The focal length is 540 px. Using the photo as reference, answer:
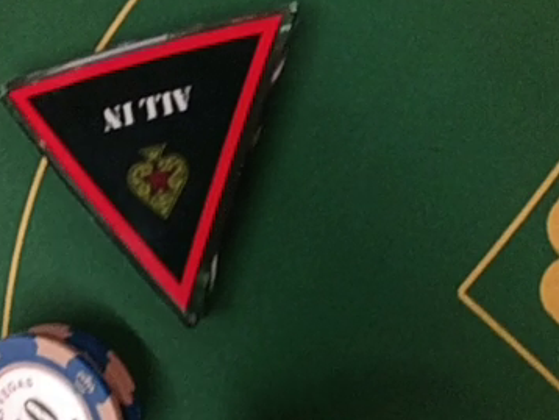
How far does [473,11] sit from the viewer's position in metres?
0.111

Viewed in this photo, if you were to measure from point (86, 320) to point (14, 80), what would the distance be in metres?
0.056

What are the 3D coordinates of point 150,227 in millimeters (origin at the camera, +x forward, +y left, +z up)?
(104, 25, -3)

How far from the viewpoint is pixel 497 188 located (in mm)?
110

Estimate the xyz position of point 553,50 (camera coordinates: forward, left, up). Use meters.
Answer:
(0.110, -0.063, 0.037)

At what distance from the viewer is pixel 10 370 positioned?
4.00 inches

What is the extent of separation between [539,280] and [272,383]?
6.3 centimetres

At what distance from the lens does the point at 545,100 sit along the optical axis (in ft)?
0.361

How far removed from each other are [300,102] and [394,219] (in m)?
0.032

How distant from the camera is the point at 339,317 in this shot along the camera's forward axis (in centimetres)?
11.2

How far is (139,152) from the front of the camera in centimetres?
10.4

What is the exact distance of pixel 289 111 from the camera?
11.3 cm

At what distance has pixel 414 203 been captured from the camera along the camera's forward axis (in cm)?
11.1

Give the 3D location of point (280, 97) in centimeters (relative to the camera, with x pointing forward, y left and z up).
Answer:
(11.3, 0.0, 2.4)

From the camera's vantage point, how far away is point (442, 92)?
0.366ft

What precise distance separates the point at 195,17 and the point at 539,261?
9.4 centimetres

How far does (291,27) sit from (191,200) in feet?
0.133
